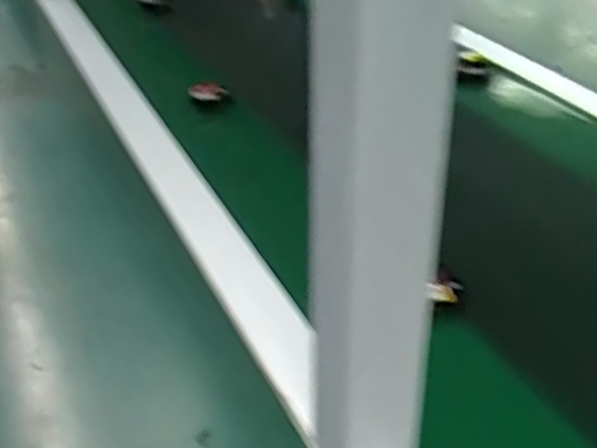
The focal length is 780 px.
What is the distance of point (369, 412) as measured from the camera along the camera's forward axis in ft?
1.206

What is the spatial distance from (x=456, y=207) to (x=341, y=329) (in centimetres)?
28.7

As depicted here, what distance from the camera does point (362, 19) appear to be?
0.267 metres

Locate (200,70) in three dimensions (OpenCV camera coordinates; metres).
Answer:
(-0.128, -0.200, 1.030)

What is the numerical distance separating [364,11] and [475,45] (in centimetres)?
69.1

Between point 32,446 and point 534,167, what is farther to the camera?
point 534,167

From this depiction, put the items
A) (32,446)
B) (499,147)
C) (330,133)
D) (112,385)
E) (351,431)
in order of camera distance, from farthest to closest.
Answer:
1. (112,385)
2. (499,147)
3. (32,446)
4. (351,431)
5. (330,133)

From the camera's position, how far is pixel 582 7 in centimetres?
102.4

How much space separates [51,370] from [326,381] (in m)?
0.374

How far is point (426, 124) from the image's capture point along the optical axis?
0.954ft

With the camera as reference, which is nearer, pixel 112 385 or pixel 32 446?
pixel 32 446

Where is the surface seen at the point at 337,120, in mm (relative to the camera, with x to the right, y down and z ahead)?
(15, -39, 299)

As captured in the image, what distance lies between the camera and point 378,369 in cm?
35.1

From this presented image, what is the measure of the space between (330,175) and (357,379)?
9.6cm

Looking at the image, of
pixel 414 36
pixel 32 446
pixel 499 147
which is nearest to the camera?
pixel 414 36

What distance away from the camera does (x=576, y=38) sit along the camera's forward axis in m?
1.028

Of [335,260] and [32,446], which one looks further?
[32,446]

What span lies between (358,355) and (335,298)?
27 mm

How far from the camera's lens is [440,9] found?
272 mm

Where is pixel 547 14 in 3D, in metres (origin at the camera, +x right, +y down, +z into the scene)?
(0.336, -0.281, 1.046)

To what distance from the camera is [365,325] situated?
1.088ft

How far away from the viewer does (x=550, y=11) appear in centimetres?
104.5

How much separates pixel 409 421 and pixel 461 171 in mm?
258
